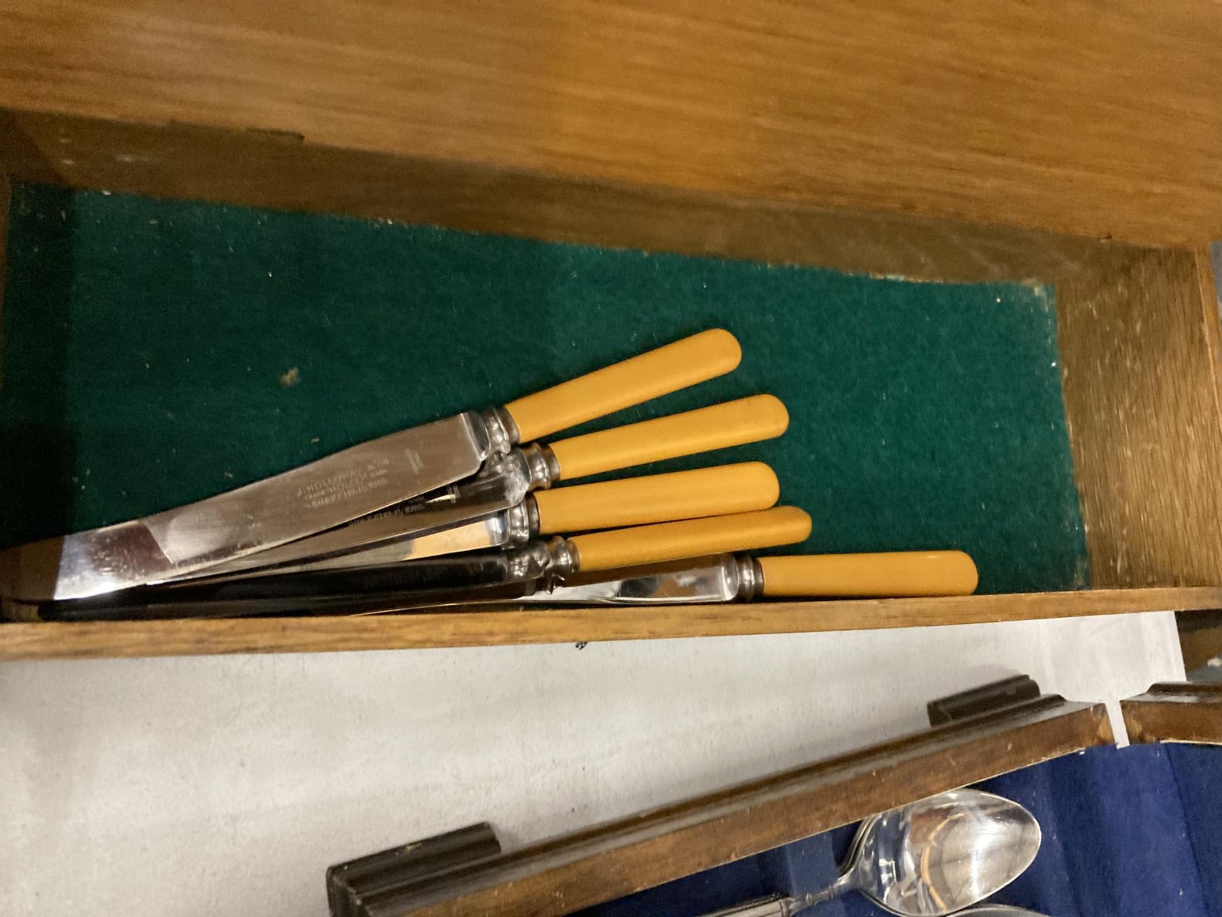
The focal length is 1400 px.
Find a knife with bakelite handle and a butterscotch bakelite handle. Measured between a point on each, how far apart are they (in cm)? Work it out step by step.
Knife with bakelite handle: pixel (443, 574), depth ≈ 41.3 cm
Butterscotch bakelite handle: pixel (657, 499), depth ≈ 44.4 cm
Gap in the image plane ≈ 6.8 cm
Depth gap = 44.4 - 41.3 = 3.1 cm
Straight-line distance = √(gap in the image plane² + depth gap²) = √(6.8² + 3.1²) = 7.5 cm
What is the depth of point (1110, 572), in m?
0.523
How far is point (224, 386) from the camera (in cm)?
42.6
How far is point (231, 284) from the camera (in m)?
0.430
